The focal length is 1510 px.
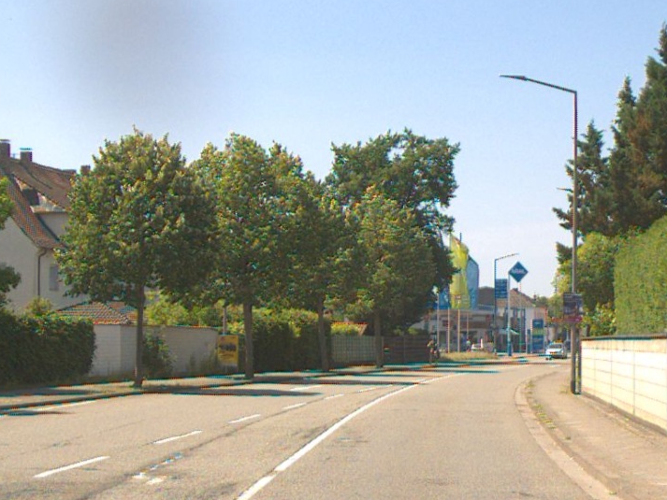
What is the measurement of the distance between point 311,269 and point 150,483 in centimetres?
5160

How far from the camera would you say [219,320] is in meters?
68.4

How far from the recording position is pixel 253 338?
67655 millimetres

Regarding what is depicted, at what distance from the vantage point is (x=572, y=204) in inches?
2489

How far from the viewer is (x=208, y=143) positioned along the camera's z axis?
5717 cm

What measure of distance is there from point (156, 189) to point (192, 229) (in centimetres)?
158

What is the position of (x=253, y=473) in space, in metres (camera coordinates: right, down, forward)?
(-0.93, 2.46, 17.45)

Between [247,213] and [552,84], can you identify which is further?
[247,213]

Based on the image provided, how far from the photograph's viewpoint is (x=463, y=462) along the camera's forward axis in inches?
756

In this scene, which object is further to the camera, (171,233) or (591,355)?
(171,233)

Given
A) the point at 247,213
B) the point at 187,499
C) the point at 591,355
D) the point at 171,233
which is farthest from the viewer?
the point at 247,213

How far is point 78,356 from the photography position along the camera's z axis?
1938 inches

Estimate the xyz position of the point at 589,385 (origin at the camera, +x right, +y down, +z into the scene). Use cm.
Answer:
(684, 345, 3994)

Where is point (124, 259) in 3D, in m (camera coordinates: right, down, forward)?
(-5.92, 0.27, 43.29)

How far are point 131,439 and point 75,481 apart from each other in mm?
6883

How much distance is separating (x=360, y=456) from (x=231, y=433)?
17.6 ft

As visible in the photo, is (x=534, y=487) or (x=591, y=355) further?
(x=591, y=355)

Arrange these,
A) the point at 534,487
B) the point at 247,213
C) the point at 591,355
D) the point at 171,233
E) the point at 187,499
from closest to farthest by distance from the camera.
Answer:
the point at 187,499 → the point at 534,487 → the point at 591,355 → the point at 171,233 → the point at 247,213

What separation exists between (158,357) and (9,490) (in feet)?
132

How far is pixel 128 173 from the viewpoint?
44687 mm

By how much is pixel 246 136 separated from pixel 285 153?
1.67 metres

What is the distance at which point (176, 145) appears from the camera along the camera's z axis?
4525 cm

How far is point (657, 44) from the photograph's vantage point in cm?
6344
